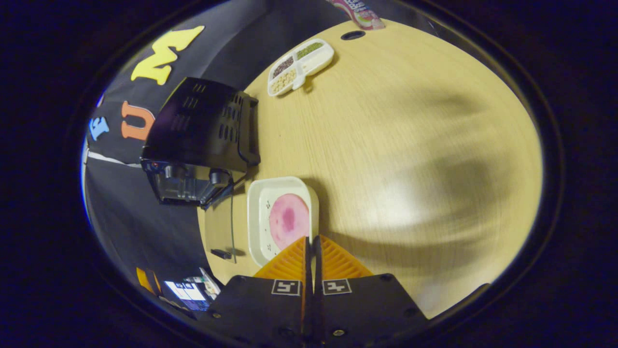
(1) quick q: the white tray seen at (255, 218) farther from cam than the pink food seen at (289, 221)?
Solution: yes
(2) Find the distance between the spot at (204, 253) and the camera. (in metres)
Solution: 0.669m
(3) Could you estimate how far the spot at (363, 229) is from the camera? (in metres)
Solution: 0.134m
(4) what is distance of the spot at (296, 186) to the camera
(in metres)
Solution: 0.178m
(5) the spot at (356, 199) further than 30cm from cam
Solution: no
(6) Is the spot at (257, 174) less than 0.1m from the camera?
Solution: no
